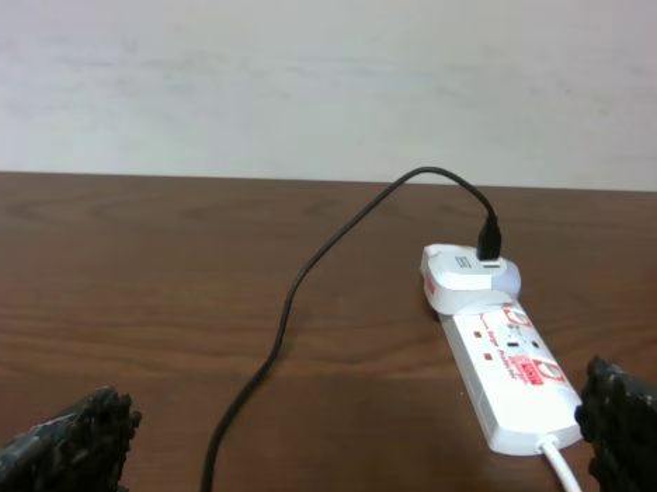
**Does the socket lie left or right of the jaws?**
Right.

**If the hand keeps moving straight where it points, how far until the fingertips are level with the socket?**
16.8 cm.

